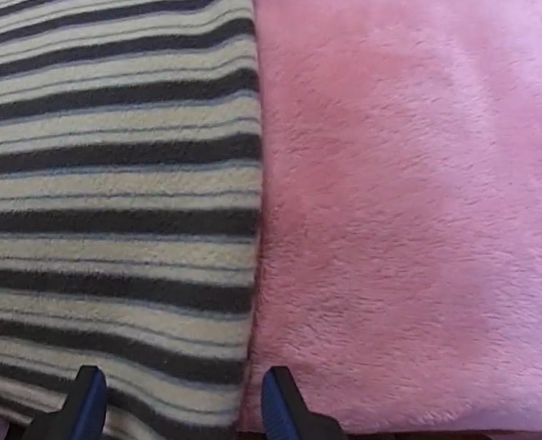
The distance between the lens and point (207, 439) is 10.1 cm.
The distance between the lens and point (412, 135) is 11.2 cm.
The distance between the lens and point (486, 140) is 11.0 cm.
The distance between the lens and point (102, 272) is 11.3 cm.
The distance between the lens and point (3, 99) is 13.1 cm.
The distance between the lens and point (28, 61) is 13.7 cm.
